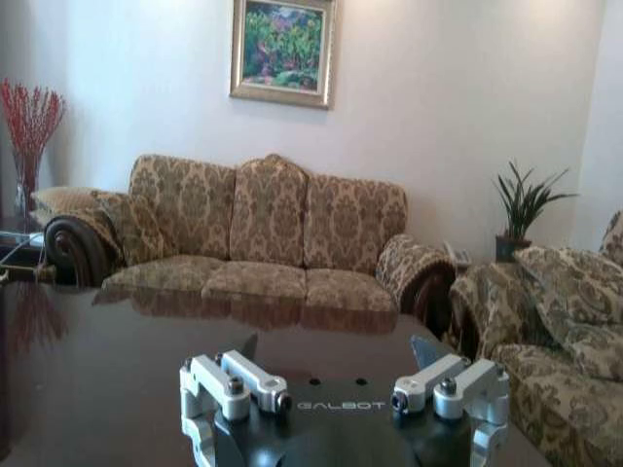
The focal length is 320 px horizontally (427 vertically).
[INFO] closer to viewer point column 253, row 180 vs point column 548, row 317: Point column 548, row 317.
[INFO] sensor-to-point column 318, row 190 distance: 2.39 m.
[INFO] distance between point column 318, row 190 and point column 548, row 317: 1.52 m.
[INFO] closer one (point column 87, row 157, point column 62, row 401): Point column 62, row 401.
[INFO] point column 195, row 209 distance from lens: 2.32 m.
[INFO] point column 284, row 32 depth: 2.55 m.
